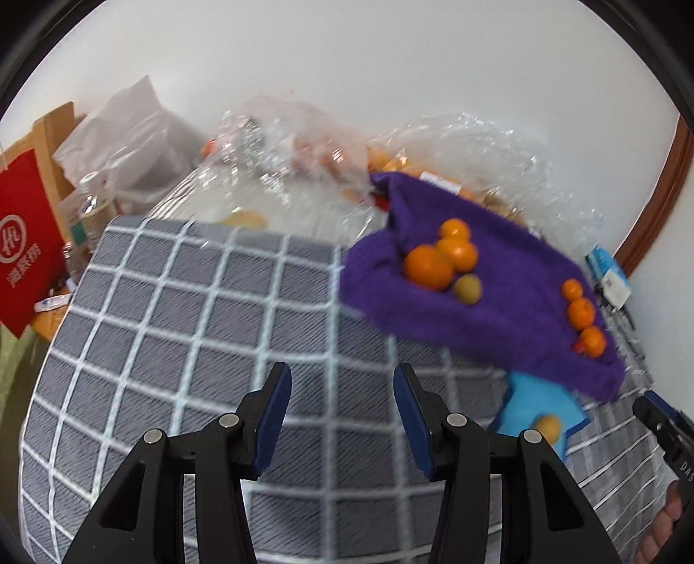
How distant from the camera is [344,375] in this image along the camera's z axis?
154 millimetres

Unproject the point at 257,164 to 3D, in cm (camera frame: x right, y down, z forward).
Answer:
(-8.4, -13.5, 22.8)

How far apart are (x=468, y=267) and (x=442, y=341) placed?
9.1 cm

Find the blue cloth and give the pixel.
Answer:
[538, 404]

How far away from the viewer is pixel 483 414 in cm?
15.6

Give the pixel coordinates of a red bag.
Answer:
(26,243)

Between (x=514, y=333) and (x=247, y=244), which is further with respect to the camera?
(x=247, y=244)

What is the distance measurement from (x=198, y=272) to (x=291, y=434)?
12.8 cm

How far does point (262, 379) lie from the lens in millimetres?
144

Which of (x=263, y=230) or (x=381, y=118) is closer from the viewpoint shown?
(x=263, y=230)

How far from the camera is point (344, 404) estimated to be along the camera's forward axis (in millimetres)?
143

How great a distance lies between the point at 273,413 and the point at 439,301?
12.2cm

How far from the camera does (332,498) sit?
4.19 inches

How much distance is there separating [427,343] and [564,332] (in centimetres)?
20.4

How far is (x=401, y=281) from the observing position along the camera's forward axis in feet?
0.532

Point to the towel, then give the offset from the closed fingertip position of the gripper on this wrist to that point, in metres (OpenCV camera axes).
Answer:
(499, 278), offset (0.171, -0.060, 0.125)

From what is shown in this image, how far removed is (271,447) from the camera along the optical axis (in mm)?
75

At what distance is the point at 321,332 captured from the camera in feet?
0.553

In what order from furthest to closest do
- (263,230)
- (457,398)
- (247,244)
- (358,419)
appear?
(263,230) > (247,244) > (457,398) > (358,419)

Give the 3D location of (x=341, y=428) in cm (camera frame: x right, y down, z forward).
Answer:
(-0.1, 6.9, 13.3)
